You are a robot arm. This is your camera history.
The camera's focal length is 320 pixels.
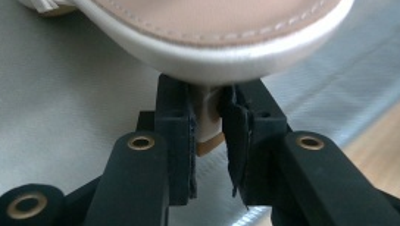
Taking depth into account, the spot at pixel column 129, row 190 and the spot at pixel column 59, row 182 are 4 in apart.
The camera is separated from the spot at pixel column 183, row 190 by 3 in.
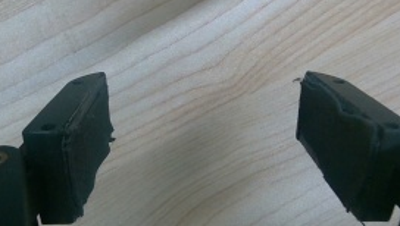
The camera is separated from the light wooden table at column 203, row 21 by 6 in.
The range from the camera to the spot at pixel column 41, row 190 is 3 in.
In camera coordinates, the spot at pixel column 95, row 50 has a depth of 6 in.
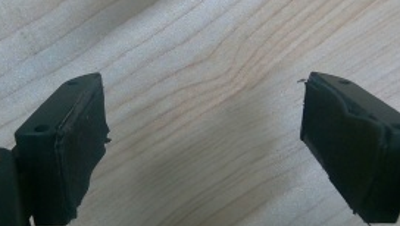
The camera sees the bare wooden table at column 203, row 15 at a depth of 5 in.
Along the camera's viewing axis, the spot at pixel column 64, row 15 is 5 in out.
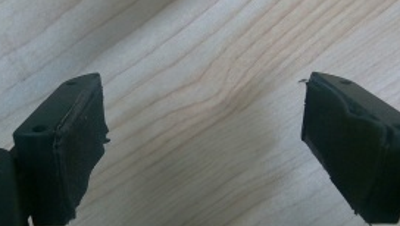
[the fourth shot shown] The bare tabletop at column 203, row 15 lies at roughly 5 in from the camera.
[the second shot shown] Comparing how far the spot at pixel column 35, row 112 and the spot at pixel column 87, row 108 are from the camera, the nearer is the spot at pixel column 87, row 108.
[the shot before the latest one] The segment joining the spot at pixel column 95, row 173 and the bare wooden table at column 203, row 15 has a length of 3 in.
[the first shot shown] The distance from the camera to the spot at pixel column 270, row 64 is 3 in.
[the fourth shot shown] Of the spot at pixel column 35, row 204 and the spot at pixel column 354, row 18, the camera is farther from the spot at pixel column 354, row 18.
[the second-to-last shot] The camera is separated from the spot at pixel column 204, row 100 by 5 in.
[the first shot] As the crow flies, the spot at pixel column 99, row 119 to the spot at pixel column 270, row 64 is 4 in.
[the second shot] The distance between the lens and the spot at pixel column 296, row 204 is 5 in.
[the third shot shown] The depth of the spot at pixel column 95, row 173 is 5 in.
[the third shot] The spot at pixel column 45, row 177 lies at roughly 3 in from the camera.
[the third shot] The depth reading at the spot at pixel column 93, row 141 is 3 in.
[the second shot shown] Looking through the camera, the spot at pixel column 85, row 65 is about 6 in away.
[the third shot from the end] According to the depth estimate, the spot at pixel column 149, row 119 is 6 in from the camera.
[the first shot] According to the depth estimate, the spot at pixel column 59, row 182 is 5 in from the camera.
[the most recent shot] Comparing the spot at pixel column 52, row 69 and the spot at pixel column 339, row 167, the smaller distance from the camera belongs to the spot at pixel column 339, row 167.
